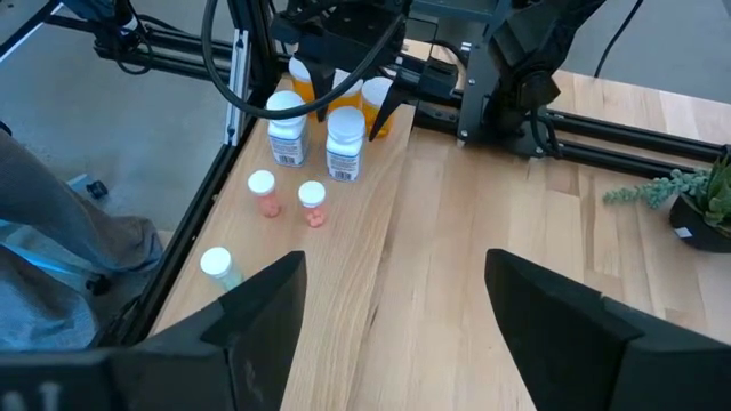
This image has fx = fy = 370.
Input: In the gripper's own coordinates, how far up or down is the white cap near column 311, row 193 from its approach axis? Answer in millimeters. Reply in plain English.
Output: For the arm to point straight at the white cap near column 311, row 193, its up/down shift in the end effector's frame is 65 millimeters down.
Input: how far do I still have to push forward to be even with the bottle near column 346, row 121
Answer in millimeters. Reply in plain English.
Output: Along the tool axis, the bottle near column 346, row 121 sits beyond the tool tip by 294 millimeters.
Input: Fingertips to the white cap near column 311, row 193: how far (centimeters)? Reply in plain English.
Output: The gap from the gripper tips to the white cap near column 311, row 193 is around 26.6 centimeters.
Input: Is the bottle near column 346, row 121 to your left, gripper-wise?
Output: Yes
